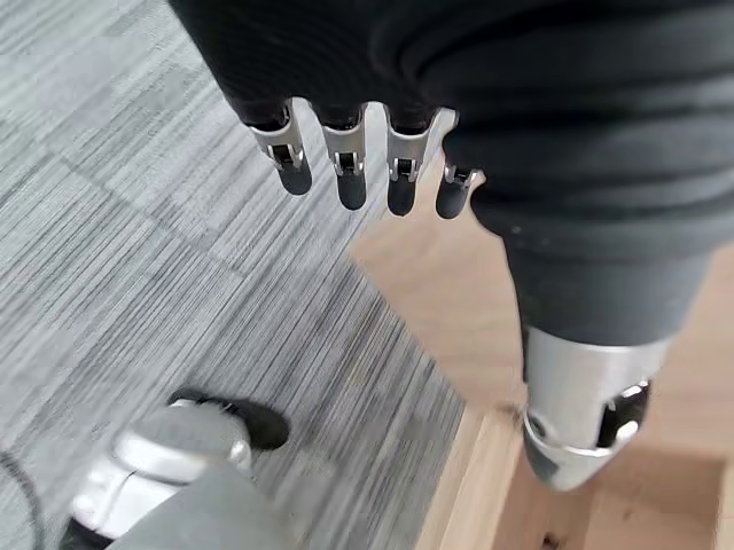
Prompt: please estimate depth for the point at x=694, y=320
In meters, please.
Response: 0.309 meters.

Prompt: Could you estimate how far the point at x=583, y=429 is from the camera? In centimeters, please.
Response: 7.3 centimeters.

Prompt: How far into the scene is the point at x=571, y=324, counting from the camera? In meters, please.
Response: 0.062 meters.

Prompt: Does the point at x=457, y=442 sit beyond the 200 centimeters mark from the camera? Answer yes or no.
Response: No.

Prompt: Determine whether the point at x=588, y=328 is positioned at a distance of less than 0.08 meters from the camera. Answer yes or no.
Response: Yes.

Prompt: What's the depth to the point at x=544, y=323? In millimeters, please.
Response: 66 millimeters.

